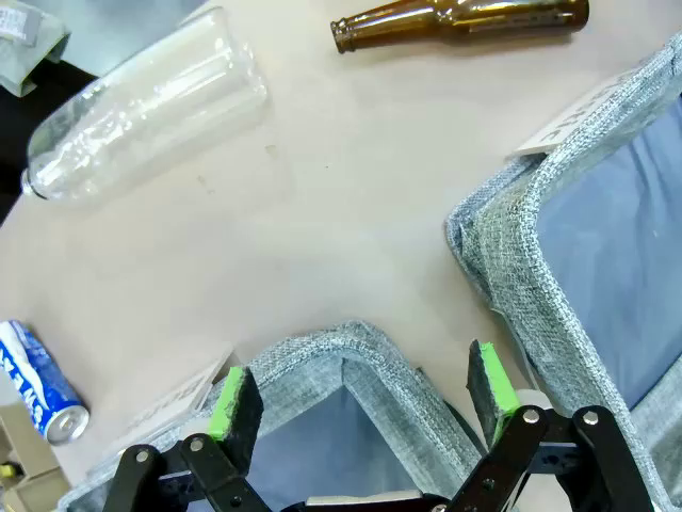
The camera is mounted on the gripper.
Question: For this image, determine the depth of the blue-and-white can @ (37, 381). Use mm. Format: JSON
Answer: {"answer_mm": 256}

Question: How far apart are pixel (185, 35) and the blue-and-white can @ (37, 381) in real space, point to point? Use mm. Format: JSON
Answer: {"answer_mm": 316}

Question: the depth at pixel (16, 333)? Use mm. Format: JSON
Answer: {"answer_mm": 277}

Question: For pixel (171, 488) and pixel (185, 35), whose distance to the camera is larger? Format: JSON
Answer: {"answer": "pixel (185, 35)"}

Question: What distance separates pixel (273, 140) from the camera? Use mm. Format: JSON
Answer: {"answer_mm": 273}

Question: distance from camera to pixel (509, 161)? Use mm. Format: JSON
Answer: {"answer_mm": 241}

